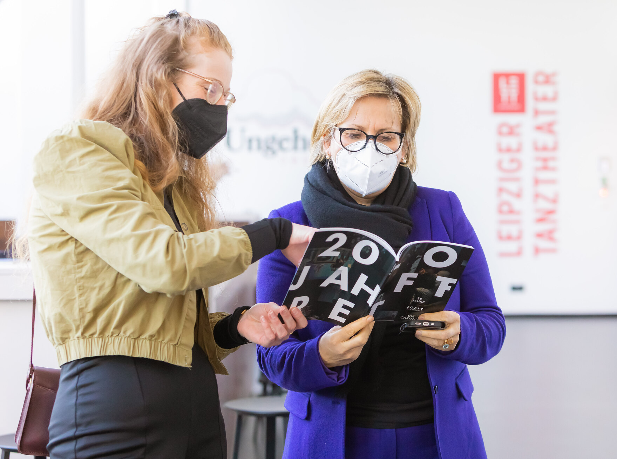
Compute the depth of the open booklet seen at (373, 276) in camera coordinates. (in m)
Maybe 1.140m.
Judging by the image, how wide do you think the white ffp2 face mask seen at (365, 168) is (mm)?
It measures about 125mm.
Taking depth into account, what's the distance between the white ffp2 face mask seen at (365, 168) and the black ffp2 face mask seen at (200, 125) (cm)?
I get 37.7cm.
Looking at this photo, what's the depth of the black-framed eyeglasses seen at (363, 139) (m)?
Roughly 1.441m.
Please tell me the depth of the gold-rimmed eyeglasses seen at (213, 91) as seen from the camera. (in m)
Somewhere near 1.208m.
